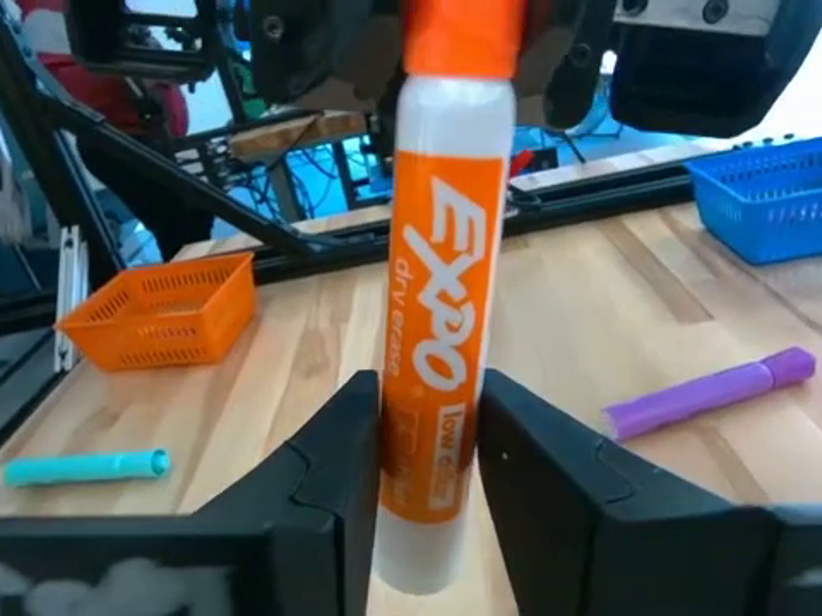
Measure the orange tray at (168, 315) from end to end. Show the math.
Physical size ≈ 16.5 cm
Edges: (62, 330), (254, 304)
Size in the image = √((254 - 62)² + (330 - 304)²) = 194 px
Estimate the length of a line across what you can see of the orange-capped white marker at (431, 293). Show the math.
Physical size ≈ 1.6 cm
Edges: (387, 290), (490, 298)
Size in the image = √((490 - 387)² + (298 - 290)²) = 103 px
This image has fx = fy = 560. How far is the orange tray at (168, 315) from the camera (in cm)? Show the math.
Depth = focal length · physical size / size in the image = 560 · 16.5 / 194 = 47.6 cm
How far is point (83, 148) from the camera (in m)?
0.559
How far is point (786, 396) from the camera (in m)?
0.299
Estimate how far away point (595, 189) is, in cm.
59.1
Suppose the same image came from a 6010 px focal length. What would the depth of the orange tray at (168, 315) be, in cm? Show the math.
Depth = focal length · physical size / size in the image = 6010 · 16.5 / 194 = 511.2 cm
